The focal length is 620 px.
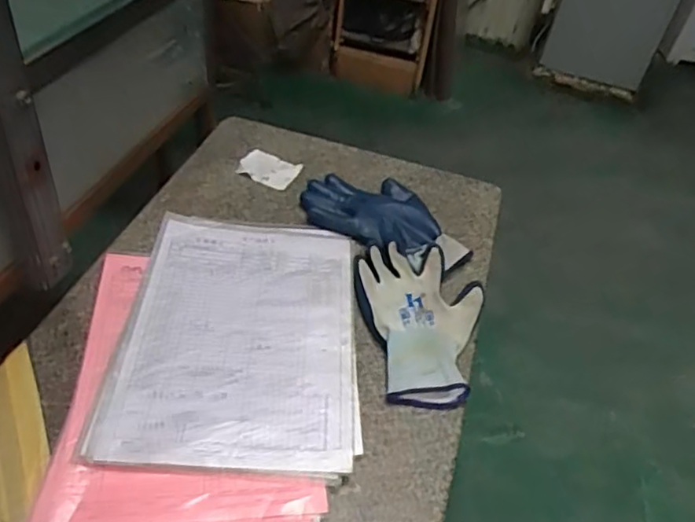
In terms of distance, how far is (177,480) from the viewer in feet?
1.63

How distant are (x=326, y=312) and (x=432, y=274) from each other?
0.13 m

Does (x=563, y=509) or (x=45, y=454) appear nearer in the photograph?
(x=45, y=454)

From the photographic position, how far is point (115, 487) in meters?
0.48

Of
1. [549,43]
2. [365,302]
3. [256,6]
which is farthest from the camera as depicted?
[549,43]

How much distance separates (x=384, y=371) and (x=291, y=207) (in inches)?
10.51

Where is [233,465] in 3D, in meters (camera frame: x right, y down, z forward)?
(-0.095, 0.169, 0.509)

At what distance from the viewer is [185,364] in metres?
0.57

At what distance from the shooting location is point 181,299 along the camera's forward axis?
63.0 centimetres

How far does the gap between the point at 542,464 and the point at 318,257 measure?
0.69 metres

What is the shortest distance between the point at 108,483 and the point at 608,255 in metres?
1.48

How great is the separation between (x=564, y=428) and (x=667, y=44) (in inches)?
77.49

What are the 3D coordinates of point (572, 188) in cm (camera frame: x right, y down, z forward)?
(69.3, -22.4, 189.5)

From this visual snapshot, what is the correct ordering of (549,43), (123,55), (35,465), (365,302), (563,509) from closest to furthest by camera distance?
1. (35,465)
2. (123,55)
3. (365,302)
4. (563,509)
5. (549,43)

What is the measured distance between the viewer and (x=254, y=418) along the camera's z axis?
0.54 m

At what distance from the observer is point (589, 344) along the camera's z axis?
54.62 inches

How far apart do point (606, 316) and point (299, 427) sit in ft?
3.74

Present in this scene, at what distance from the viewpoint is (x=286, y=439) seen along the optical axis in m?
0.53

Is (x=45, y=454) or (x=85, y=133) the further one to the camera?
(x=85, y=133)

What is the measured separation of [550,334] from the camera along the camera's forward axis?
1386 millimetres

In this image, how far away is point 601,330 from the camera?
1.43 m

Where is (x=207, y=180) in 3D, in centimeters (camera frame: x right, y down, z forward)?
(-18.0, -10.3, 79.0)

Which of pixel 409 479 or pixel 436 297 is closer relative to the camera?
pixel 409 479
